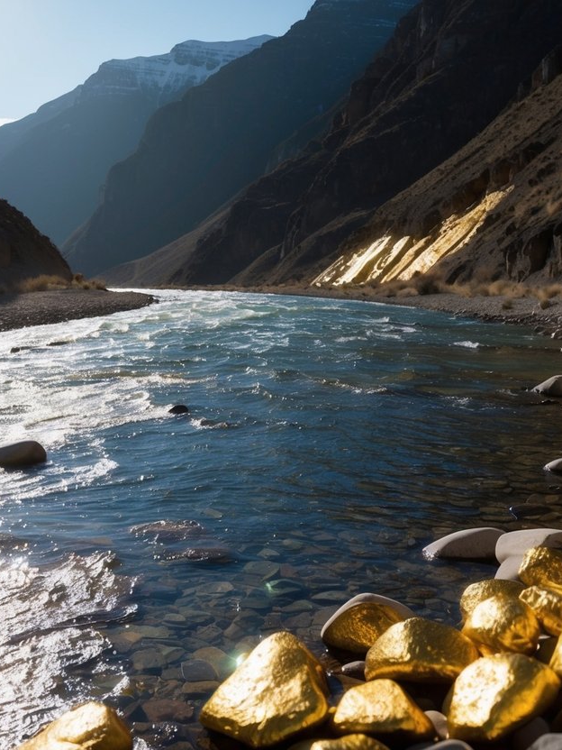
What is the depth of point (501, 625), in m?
2.883
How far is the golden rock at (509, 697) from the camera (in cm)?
244.9
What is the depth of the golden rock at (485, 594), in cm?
332.2
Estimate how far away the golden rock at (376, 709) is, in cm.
253.1
